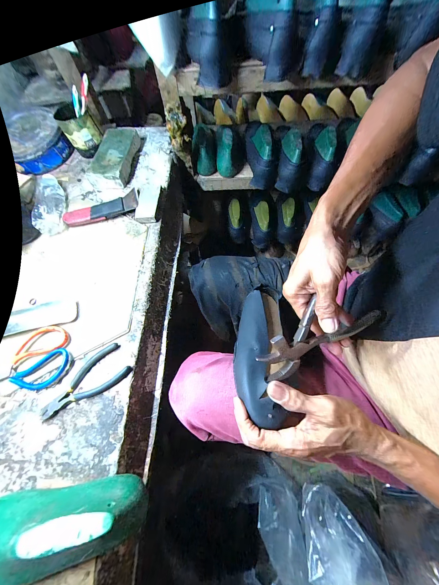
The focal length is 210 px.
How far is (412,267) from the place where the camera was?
29.0 centimetres

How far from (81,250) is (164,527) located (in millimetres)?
828

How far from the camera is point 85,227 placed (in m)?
0.503

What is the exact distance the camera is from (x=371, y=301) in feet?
1.203

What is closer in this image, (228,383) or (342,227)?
(342,227)

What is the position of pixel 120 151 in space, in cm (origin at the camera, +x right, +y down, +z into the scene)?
(-25.5, -36.4, 55.0)

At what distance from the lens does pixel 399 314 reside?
301 millimetres

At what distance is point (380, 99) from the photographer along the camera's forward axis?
0.268 metres

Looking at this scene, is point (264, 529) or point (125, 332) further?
point (264, 529)

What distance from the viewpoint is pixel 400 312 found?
0.300m

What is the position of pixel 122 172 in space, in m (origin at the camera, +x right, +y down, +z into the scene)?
(-0.244, -0.300, 0.531)

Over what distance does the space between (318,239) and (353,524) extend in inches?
22.33

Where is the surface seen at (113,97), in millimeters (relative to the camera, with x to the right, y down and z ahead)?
(-392, -721, 786)

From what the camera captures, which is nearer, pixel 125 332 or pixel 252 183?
pixel 125 332

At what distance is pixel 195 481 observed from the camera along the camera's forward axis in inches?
27.24

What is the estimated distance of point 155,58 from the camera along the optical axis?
42.5cm

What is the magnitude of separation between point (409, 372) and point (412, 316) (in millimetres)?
71

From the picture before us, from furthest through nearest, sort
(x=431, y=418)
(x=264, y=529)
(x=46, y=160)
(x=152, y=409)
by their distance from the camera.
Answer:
(x=46, y=160) > (x=264, y=529) > (x=152, y=409) > (x=431, y=418)

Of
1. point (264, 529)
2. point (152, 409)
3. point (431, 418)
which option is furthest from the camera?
point (264, 529)

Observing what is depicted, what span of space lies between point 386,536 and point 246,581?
35.9 cm

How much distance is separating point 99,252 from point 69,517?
427 millimetres

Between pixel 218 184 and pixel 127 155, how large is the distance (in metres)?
0.274

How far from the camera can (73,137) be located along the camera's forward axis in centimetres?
55.0
